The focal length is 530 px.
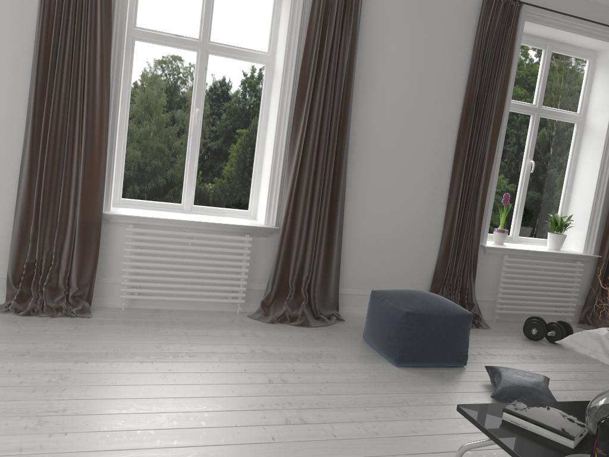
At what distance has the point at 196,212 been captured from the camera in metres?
4.17

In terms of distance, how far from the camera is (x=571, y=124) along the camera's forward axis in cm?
518

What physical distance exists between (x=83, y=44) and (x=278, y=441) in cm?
266

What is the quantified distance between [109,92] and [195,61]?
820 millimetres

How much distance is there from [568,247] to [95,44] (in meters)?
4.58

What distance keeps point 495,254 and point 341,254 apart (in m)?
1.49

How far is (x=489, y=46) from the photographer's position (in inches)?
168

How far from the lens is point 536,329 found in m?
4.26

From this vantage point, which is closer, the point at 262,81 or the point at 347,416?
the point at 347,416

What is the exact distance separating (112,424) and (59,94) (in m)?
2.16

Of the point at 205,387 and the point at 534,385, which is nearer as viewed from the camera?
the point at 205,387

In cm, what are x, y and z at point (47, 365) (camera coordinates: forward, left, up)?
(269, 131, -70)

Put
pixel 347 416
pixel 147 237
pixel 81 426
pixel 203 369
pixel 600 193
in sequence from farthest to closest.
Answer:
pixel 600 193
pixel 147 237
pixel 203 369
pixel 347 416
pixel 81 426

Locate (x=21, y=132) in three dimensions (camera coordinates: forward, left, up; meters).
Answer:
(3.42, 1.84, 0.62)

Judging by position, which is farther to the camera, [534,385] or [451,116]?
[451,116]

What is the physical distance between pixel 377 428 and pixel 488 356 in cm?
159

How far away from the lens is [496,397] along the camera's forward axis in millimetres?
2943

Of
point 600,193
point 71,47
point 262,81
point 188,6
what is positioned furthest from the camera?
point 600,193

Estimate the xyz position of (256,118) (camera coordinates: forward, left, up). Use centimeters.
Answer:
(423, 38, 88)

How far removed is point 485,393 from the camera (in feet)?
10.1

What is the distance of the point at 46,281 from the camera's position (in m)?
3.46

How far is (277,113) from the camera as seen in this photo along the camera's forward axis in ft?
13.0

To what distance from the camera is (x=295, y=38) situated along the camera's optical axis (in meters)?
3.87
